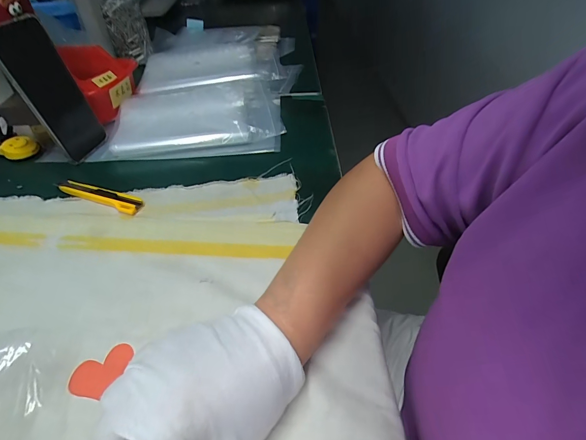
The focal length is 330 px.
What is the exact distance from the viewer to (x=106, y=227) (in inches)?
14.08

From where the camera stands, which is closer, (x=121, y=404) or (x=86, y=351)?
(x=121, y=404)

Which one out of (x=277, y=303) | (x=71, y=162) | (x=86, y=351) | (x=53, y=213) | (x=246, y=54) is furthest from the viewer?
(x=246, y=54)

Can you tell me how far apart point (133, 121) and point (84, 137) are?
0.248ft

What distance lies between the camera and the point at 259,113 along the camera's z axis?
512 mm

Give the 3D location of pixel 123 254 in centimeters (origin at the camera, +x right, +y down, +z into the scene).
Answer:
(-16.8, 3.4, 33.1)

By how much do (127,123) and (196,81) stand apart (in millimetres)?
176

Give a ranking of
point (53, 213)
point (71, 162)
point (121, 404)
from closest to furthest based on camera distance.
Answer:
point (121, 404) < point (53, 213) < point (71, 162)

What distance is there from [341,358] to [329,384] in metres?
0.021

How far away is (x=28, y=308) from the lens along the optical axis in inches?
11.28

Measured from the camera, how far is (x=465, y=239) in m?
0.232

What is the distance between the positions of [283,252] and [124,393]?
0.180 m

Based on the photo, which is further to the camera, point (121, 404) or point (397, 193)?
point (397, 193)

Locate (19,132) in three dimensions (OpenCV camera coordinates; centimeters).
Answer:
(-40.0, -12.8, 48.3)

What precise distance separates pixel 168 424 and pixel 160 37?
3.075ft

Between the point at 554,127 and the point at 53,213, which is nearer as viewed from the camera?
the point at 554,127

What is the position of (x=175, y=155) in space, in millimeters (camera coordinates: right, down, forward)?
(-164, -91, 464)

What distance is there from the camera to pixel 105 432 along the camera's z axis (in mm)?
171

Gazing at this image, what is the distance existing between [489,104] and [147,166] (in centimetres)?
41.7

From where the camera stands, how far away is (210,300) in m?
0.289

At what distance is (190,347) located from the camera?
20.1 cm

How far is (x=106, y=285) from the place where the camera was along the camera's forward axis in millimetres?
305

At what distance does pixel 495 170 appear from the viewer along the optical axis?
0.718 ft
